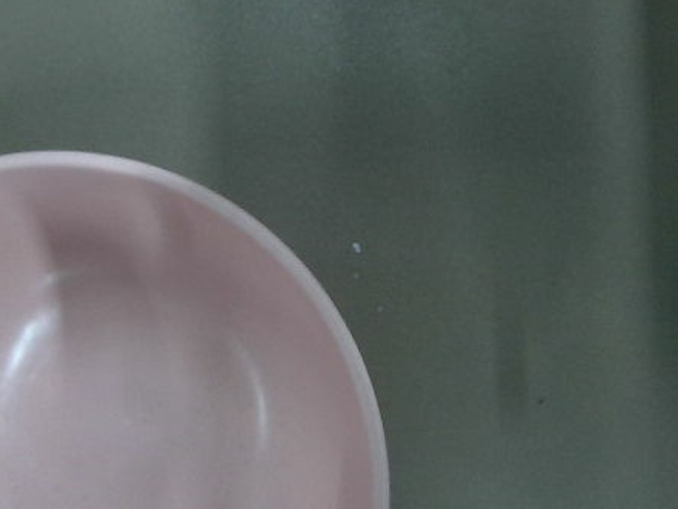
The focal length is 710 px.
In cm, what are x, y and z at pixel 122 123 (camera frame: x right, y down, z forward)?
(-6.2, -3.7, 19.8)

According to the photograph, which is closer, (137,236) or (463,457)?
(137,236)

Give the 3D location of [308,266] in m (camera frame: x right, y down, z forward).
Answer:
(-0.009, 0.003, 0.199)

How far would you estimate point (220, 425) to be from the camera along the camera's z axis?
0.646 ft

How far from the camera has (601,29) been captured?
0.199 meters

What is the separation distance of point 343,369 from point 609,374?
0.088 m

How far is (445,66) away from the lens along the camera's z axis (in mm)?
199

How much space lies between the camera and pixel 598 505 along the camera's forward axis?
0.199 meters

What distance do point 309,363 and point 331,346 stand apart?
17 millimetres

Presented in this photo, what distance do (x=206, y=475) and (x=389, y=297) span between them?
0.070 m

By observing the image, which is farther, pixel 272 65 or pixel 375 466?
pixel 272 65

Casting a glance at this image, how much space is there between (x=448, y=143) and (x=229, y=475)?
109mm

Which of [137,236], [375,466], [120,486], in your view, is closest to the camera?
[375,466]

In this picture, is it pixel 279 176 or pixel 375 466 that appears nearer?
pixel 375 466

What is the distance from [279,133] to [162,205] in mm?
54

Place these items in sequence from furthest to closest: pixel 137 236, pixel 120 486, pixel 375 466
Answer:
pixel 120 486, pixel 137 236, pixel 375 466

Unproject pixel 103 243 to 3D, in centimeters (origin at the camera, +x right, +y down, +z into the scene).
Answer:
(-6.2, -0.3, 18.5)

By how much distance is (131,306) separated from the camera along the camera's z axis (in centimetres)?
19.5

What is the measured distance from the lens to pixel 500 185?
19.9cm

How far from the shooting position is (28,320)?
7.46 inches

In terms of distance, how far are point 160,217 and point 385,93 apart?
0.246ft

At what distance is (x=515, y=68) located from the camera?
19.9 cm

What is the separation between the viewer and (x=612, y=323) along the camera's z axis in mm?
199
